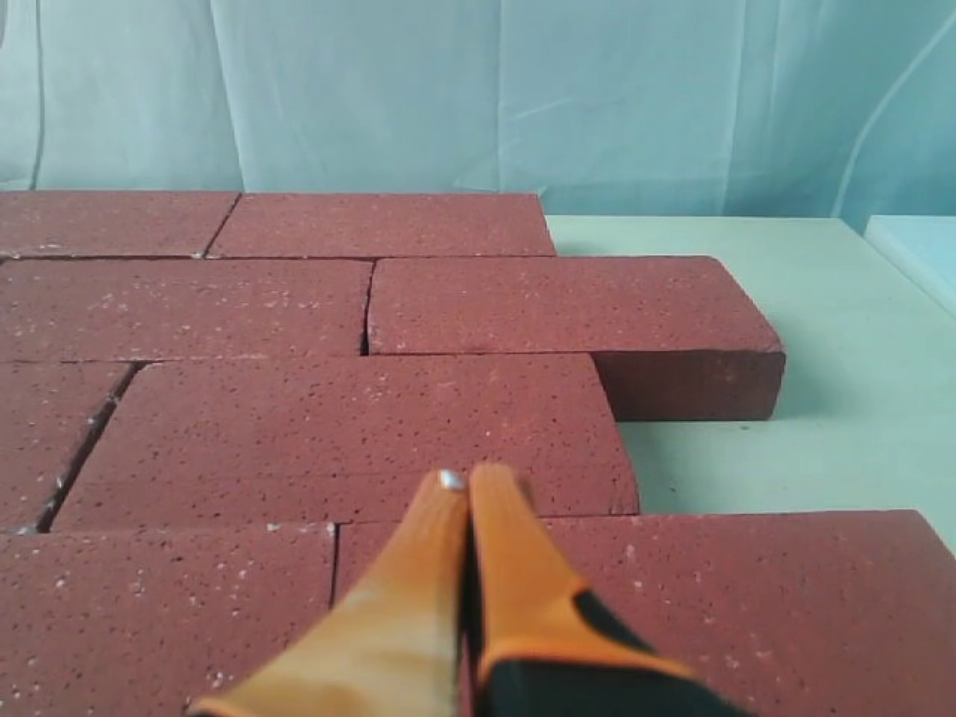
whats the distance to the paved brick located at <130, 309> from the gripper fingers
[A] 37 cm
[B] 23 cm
A
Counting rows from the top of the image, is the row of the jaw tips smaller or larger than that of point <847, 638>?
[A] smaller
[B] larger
A
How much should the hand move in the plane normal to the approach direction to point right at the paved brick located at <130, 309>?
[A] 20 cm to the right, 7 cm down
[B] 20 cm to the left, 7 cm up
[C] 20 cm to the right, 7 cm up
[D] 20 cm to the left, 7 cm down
D
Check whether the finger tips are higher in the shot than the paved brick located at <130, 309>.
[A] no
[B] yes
A
